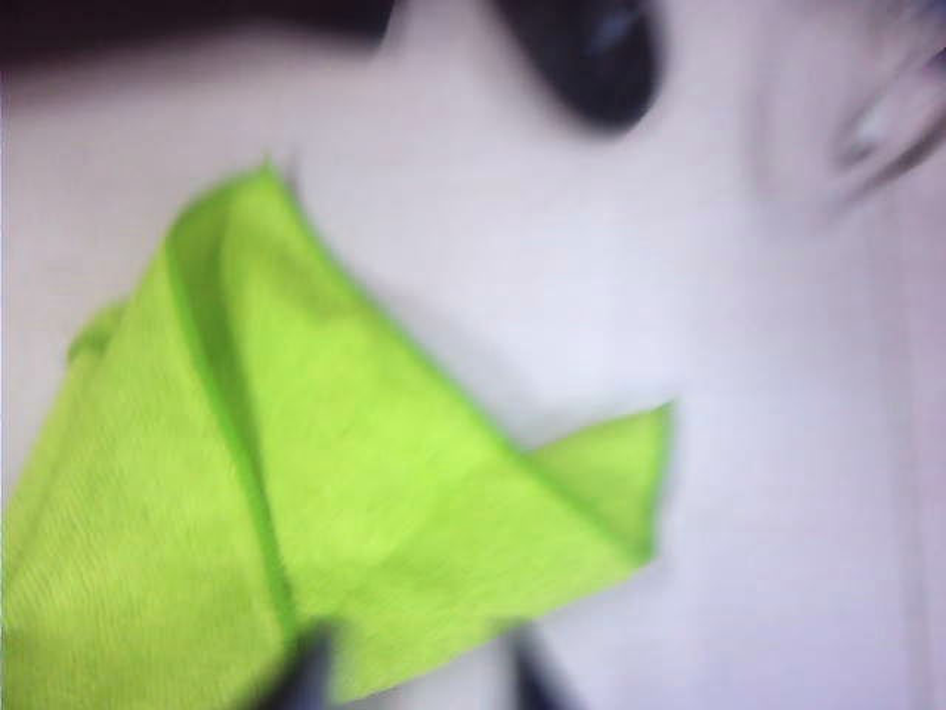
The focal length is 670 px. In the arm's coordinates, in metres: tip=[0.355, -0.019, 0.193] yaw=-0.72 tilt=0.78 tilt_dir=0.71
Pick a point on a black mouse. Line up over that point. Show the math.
Black mouse: at (593, 48)
Going straight down, the gripper lands at: (397, 574)
Offset right in the image ≈ 0.066 m
Offset up in the image ≈ 0.203 m
Image right, in the arm's axes = (cos(yaw), sin(yaw)) = (cos(-0.72), sin(-0.72)) = (0.752, -0.659)
Image up, in the arm's axes = (-sin(yaw), cos(yaw)) = (0.659, 0.752)
Move = offset right · image right + offset up · image up = 0.066 · (0.752, -0.659) + 0.203 · (0.659, 0.752) = (0.183, 0.109) m
Goal = tip + move = (0.355, -0.019) + (0.183, 0.109) = (0.538, 0.090) m
Length of the move = √(0.183² + 0.109²) = 0.213 m
Lined up before moving (within 0.02 m)? 0.213 ≥ 0.02, so no
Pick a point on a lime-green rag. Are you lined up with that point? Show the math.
Lime-green rag: at (254, 469)
Going straight down, the gripper lands at: (397, 574)
Offset right in the image ≈ -0.050 m
Offset up in the image ≈ 0.033 m
Image right, in the arm's axes = (cos(yaw), sin(yaw)) = (cos(-0.72), sin(-0.72)) = (0.752, -0.659)
Image up, in the arm's axes = (-sin(yaw), cos(yaw)) = (0.659, 0.752)
Move = offset right · image right + offset up · image up = -0.050 · (0.752, -0.659) + 0.033 · (0.659, 0.752) = (-0.016, 0.058) m
Goal = tip + move = (0.355, -0.019) + (-0.016, 0.058) = (0.339, 0.039) m
Length of the move = √((-0.016)² + 0.058²) = 0.060 m
Lined up (within 0.02 m)? 0.060 ≥ 0.02, so no
